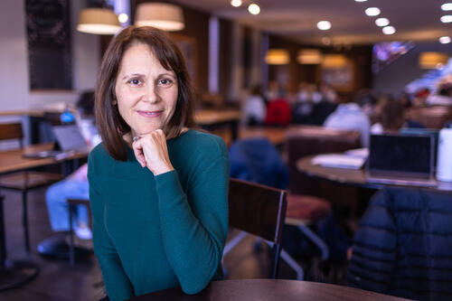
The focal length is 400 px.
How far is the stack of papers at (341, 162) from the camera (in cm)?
259.2
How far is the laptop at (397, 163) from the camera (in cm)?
224.2
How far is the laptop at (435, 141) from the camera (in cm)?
238.9
